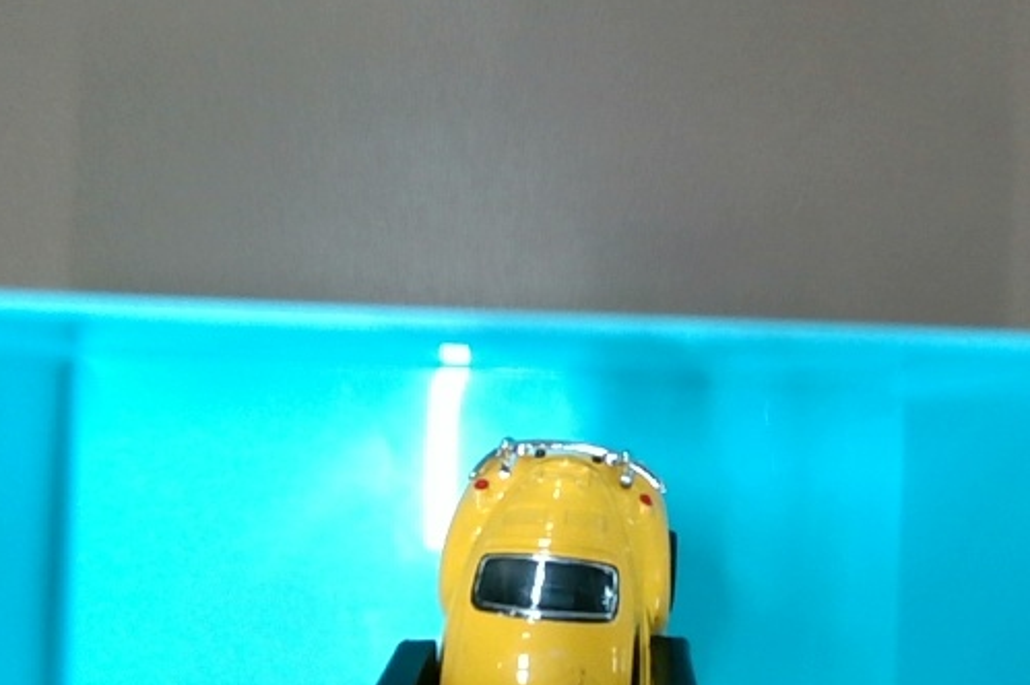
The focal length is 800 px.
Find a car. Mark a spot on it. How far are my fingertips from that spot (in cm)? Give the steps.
Where the fingertips would meet: pixel (540, 682), depth ≈ 16.4 cm
Car: pixel (545, 683), depth ≈ 13.4 cm
Forward = object depth − fingertip depth = 13.4 − 16.4 = -3.0 cm
Right of the fingertips ≈ 0.3 cm
Down from the fingertips ≈ -1.1 cm
Straight-line distance = √(forward² + right² + down²) = √((-3.0)² + 0.3² + (-1.1)²) = 3.2 cm
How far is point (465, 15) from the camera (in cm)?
28.1
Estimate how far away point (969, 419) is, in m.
0.243
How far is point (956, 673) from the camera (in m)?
0.246
